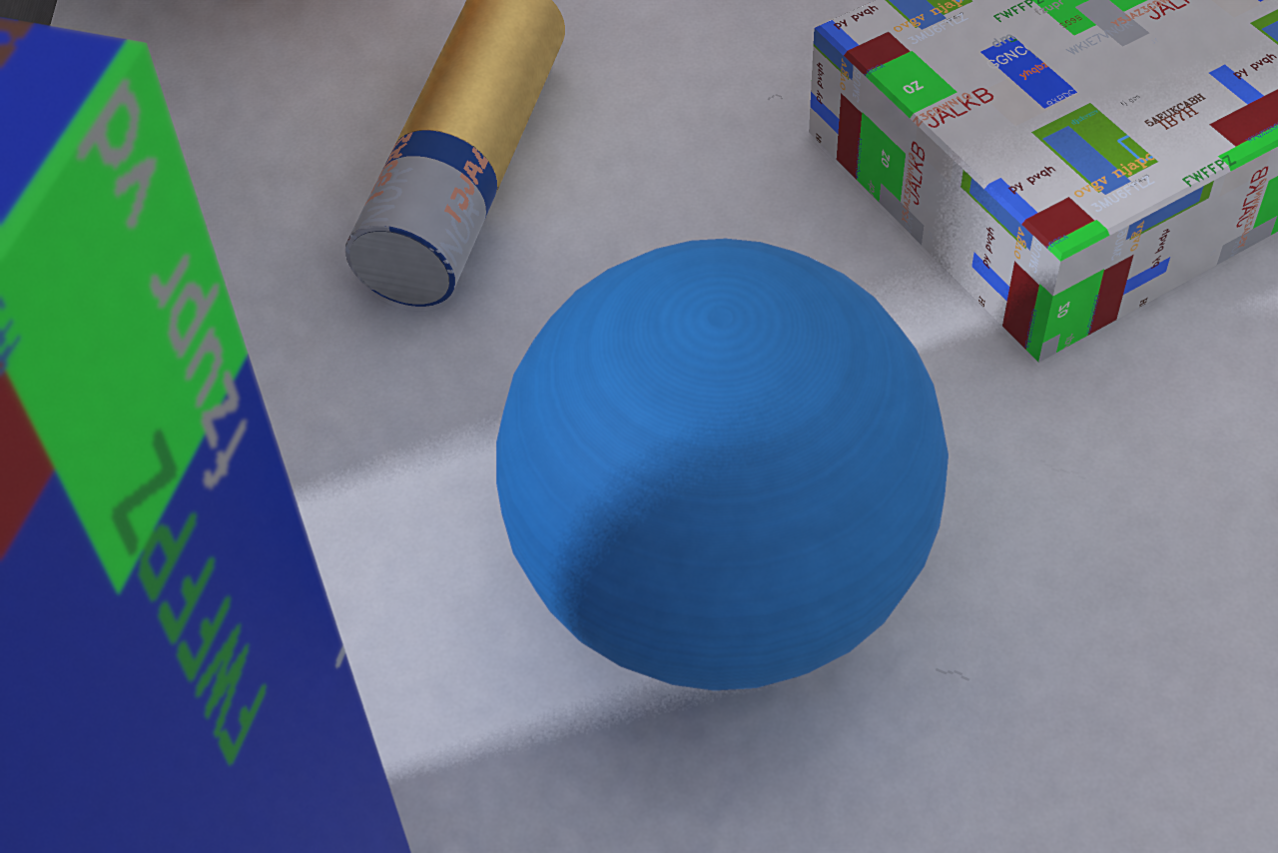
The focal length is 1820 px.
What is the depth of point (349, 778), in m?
0.194
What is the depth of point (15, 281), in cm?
11.1
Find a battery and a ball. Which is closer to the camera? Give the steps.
Battery: pixel (454, 151), depth ≈ 33.2 cm
Ball: pixel (721, 464), depth ≈ 23.7 cm
Compare the depths: 23.7 < 33.2
Closer to the camera: ball
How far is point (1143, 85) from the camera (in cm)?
32.4
